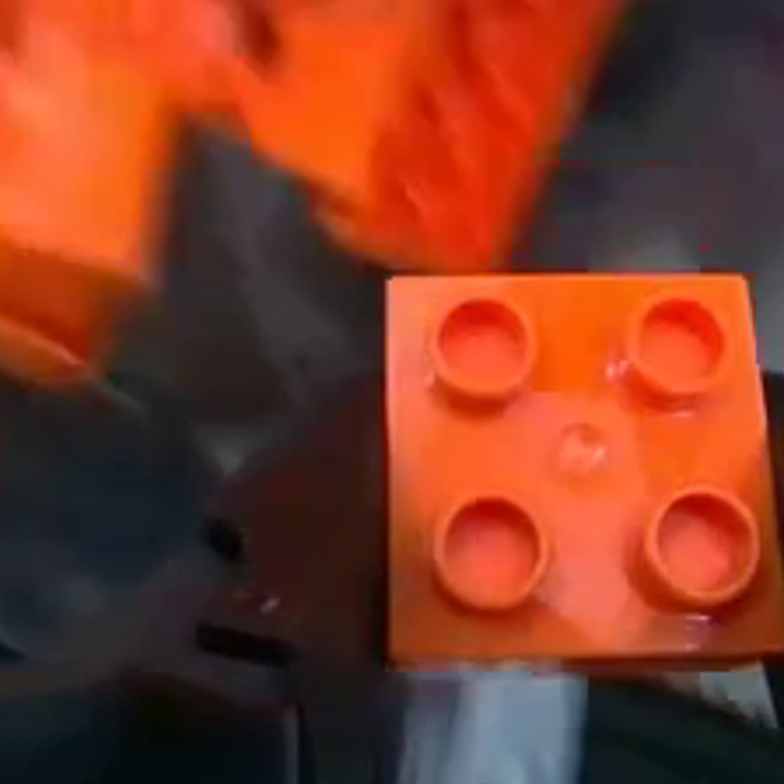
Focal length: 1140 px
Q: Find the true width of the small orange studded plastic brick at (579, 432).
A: I'd estimate 2.9 centimetres.
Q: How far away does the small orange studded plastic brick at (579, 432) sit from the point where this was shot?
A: The depth is 8.8 centimetres.
